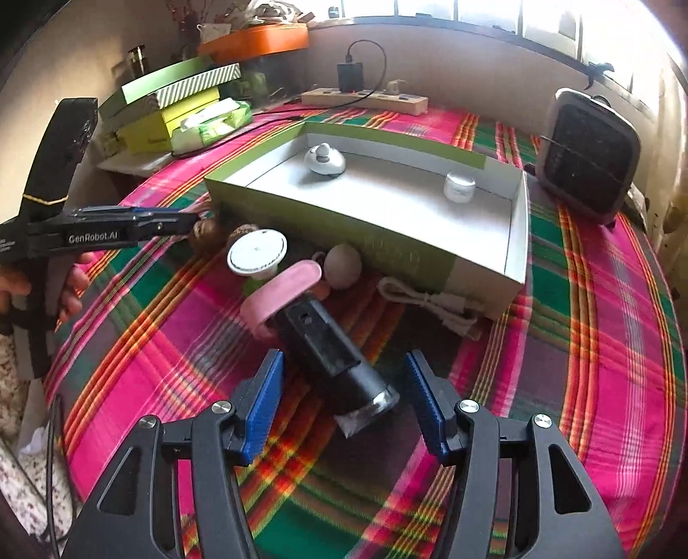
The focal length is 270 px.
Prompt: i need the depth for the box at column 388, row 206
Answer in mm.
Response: 201 mm

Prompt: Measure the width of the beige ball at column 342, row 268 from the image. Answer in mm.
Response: 21 mm

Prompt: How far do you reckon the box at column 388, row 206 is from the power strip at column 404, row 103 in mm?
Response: 315 mm

